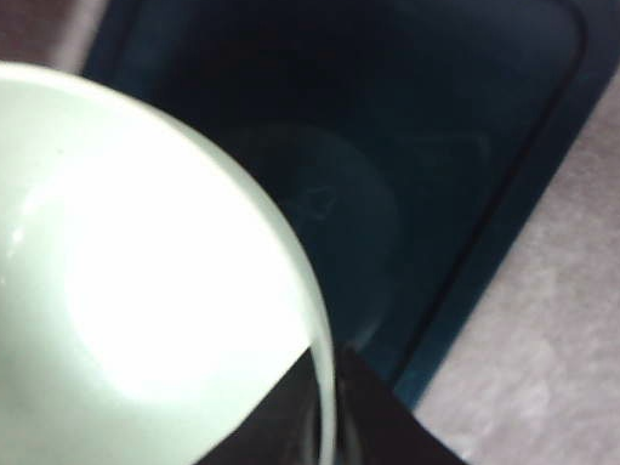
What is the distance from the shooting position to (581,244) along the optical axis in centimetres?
17.2

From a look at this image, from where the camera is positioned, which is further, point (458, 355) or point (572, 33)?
point (458, 355)

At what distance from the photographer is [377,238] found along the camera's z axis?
0.599 feet

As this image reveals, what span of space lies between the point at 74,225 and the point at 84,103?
4.3 centimetres

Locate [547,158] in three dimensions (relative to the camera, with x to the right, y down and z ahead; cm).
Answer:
(7.4, -2.3, 16.9)

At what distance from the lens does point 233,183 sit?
4.02 inches

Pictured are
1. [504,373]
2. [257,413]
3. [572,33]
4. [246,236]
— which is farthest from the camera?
[504,373]

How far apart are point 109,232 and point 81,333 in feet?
0.108

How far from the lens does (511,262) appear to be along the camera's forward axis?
177 millimetres

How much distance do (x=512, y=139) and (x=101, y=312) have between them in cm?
13.4

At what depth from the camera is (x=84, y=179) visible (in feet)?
0.479

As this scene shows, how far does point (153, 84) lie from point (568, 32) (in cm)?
13.5

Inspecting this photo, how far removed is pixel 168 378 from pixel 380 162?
0.094 m

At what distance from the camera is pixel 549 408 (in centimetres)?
18.1

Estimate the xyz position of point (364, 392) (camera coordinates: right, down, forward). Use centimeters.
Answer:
(1.0, 2.9, 10.0)

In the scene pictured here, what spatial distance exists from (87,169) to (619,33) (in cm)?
15.6

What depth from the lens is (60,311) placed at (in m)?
0.162

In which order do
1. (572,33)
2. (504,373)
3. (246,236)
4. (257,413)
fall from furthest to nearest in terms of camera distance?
(504,373) → (572,33) → (246,236) → (257,413)

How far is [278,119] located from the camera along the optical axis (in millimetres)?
185

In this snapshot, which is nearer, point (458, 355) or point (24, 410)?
point (24, 410)

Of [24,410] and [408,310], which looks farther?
[408,310]

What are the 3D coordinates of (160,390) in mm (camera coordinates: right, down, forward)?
(-43, 46, 162)

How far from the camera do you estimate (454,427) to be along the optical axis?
189mm
